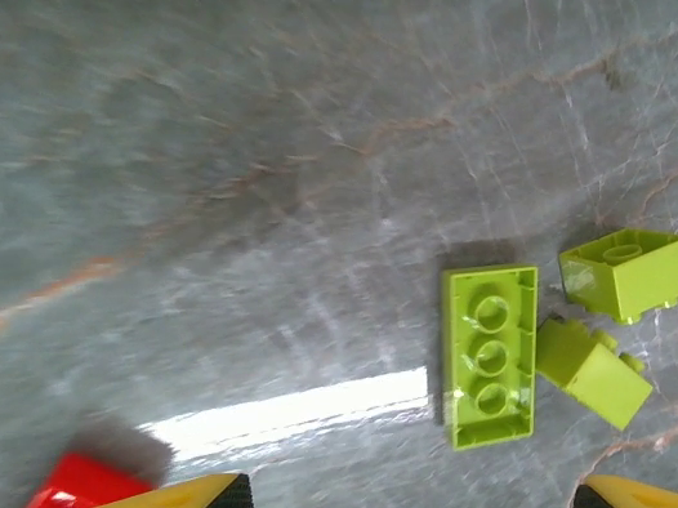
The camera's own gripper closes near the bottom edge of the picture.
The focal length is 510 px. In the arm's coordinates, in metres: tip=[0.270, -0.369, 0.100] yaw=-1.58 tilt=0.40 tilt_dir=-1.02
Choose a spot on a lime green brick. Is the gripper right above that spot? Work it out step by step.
Lime green brick: pixel (580, 361)
Going straight down, the gripper lands at: (329, 357)
Offset right in the picture ≈ 0.077 m
Offset up in the picture ≈ -0.001 m
Picture right, in the arm's axes = (cos(yaw), sin(yaw)) = (cos(-1.58), sin(-1.58)) = (-0.009, -1.000)
Picture up, in the arm's axes = (-sin(yaw), cos(yaw)) = (1.000, -0.009)
Move = offset right * picture right + offset up * picture up = 0.077 * (-0.009, -1.000) + (-0.001) * (1.000, -0.009) = (-0.002, -0.077) m
Target = tip + move = (0.270, -0.369) + (-0.002, -0.077) = (0.268, -0.446) m
Distance to move = sqrt((-0.002)^2 + (-0.077)^2) = 0.077 m
Lined up (within 0.02 m)? 0.077 >= 0.02, so no
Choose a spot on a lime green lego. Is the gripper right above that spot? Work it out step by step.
Lime green lego: pixel (487, 299)
Going straight down, the gripper lands at: (329, 357)
Offset right in the picture ≈ 0.052 m
Offset up in the picture ≈ 0.017 m
Picture right, in the arm's axes = (cos(yaw), sin(yaw)) = (cos(-1.58), sin(-1.58)) = (-0.009, -1.000)
Picture up, in the arm's axes = (-sin(yaw), cos(yaw)) = (1.000, -0.009)
Move = offset right * picture right + offset up * picture up = 0.052 * (-0.009, -1.000) + 0.017 * (1.000, -0.009) = (0.017, -0.052) m
Target = tip + move = (0.270, -0.369) + (0.017, -0.052) = (0.287, -0.421) m
Distance to move = sqrt(0.017^2 + (-0.052)^2) = 0.055 m
Lined up (within 0.02 m)? 0.055 >= 0.02, so no
